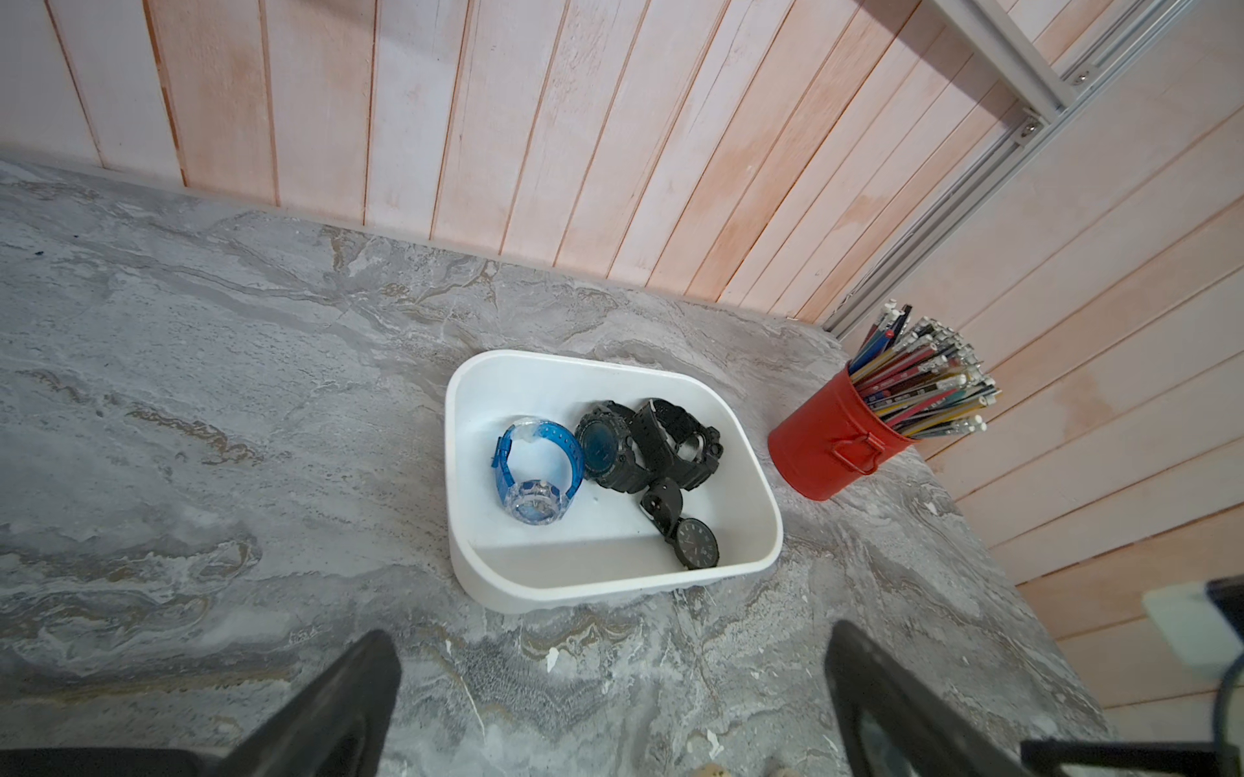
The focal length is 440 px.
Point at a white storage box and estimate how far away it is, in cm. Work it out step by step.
Position in the image: (602, 554)
Edge pixels: (591, 360), (624, 597)
Span in the image = √((624 − 591)² + (597 − 360)²) = 239 px
Real span ≈ 16.4 cm
Distance = focal length × real span ÷ span in the image = 440 × 16.4 ÷ 239 = 30.2 cm
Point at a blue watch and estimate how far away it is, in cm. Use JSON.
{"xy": [533, 500], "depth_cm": 28.6}
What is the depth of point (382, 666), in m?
0.086
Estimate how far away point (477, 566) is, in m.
0.213
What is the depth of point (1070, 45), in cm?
50.6
